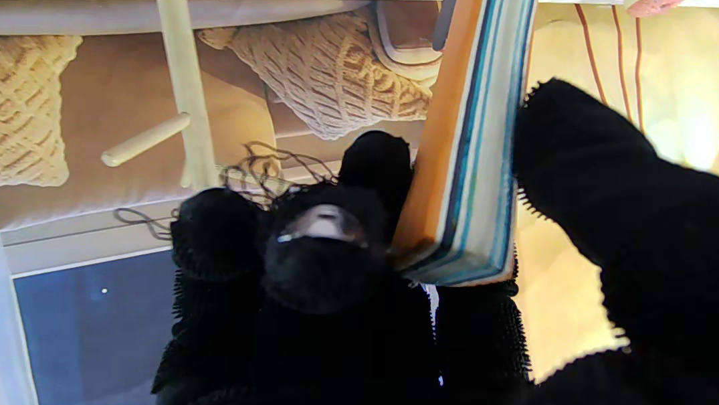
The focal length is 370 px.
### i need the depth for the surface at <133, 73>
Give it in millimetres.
468 millimetres

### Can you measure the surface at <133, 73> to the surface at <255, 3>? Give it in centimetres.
18.0 centimetres

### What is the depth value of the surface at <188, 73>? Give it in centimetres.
27.2 centimetres

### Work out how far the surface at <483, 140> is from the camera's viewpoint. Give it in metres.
0.081 metres

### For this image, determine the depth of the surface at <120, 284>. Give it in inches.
18.8 inches

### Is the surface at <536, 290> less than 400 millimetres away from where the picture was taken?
No

